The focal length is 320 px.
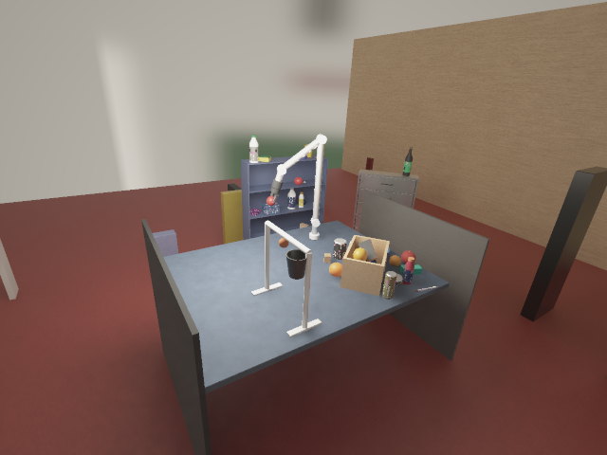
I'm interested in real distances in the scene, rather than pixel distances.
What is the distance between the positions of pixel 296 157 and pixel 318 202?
1.047 ft

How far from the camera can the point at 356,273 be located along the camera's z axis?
159.6cm

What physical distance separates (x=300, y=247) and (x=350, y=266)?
0.44 m

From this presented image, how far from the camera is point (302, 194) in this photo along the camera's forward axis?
278.2 cm

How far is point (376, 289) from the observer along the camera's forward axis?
1.59 m

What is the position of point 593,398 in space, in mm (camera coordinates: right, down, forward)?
(1726, 1020, 1922)

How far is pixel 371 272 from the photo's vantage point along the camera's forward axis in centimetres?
156.7

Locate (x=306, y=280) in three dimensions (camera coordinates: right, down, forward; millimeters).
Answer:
(13, 204, 1248)

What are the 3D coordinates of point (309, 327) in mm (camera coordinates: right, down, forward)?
(26, 419, 1351)

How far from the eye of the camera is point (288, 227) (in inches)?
115.70

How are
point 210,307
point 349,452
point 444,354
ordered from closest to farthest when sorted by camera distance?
1. point 210,307
2. point 349,452
3. point 444,354

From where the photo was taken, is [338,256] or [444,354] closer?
[338,256]

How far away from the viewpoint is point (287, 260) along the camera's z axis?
121.5 cm

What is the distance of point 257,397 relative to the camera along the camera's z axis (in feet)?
5.98

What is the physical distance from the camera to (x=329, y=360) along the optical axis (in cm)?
209.5

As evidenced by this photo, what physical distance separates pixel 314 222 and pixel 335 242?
267 mm

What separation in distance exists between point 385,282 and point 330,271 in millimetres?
305

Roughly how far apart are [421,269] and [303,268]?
87.3 centimetres

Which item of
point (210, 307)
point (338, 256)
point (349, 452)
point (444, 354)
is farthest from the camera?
point (444, 354)

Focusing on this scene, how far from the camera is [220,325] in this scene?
1353 millimetres

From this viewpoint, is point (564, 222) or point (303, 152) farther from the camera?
point (564, 222)

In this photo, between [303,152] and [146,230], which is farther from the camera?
[303,152]

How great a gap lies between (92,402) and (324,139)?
6.378ft
